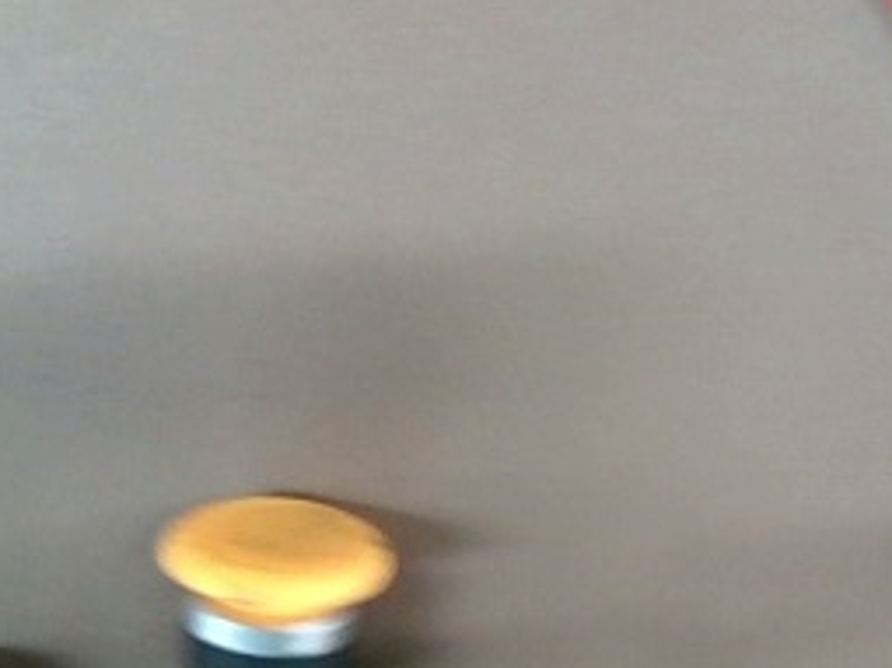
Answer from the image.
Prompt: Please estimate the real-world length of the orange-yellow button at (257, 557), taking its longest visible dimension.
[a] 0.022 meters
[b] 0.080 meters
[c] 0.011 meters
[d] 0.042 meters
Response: d

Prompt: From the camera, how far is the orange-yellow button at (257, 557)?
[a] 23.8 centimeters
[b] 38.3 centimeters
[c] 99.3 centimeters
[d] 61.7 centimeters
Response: a

